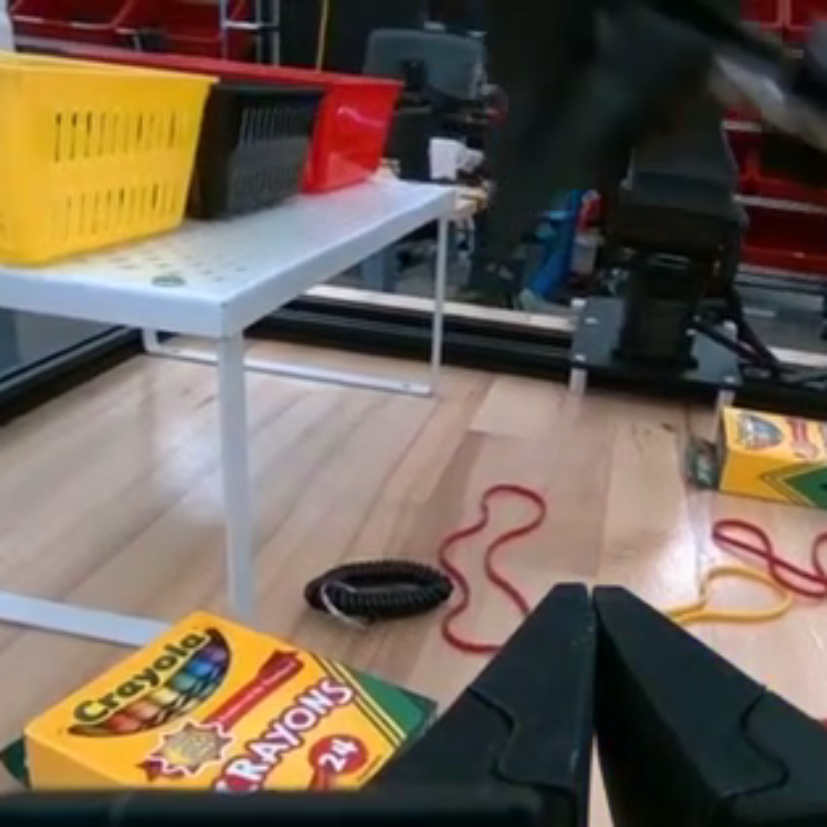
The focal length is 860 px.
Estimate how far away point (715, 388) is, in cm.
61.7
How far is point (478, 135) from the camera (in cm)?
222.2
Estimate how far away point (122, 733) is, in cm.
24.1
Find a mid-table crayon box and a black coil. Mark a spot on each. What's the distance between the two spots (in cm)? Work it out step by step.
Mid-table crayon box: pixel (225, 712), depth ≈ 25.3 cm
Black coil: pixel (377, 591), depth ≈ 35.0 cm
Gap across the image ≈ 3.8 cm
Depth gap = 35.0 − 25.3 = 9.7 cm
Total distance = √(gap across the image² + depth gap²) = √(3.8² + 9.7²) = 10.4 cm
